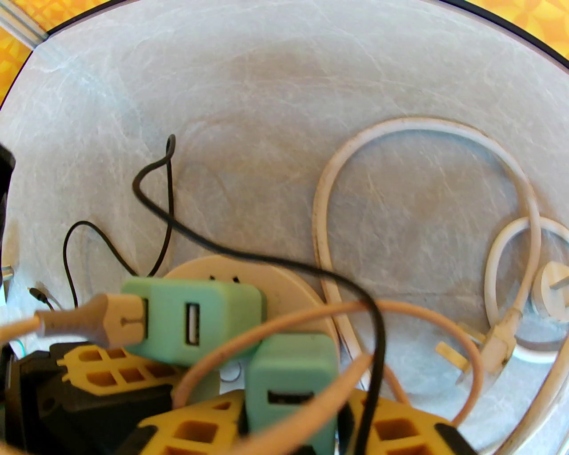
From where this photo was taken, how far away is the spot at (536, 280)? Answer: about 11.2 cm
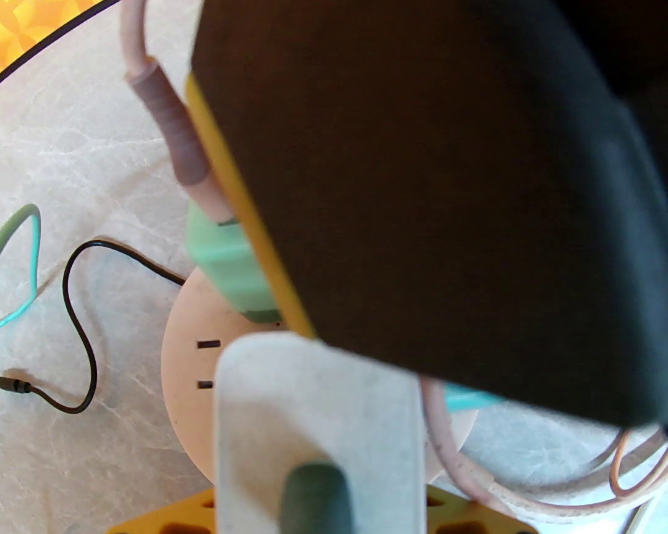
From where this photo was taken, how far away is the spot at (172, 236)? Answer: about 17.3 cm
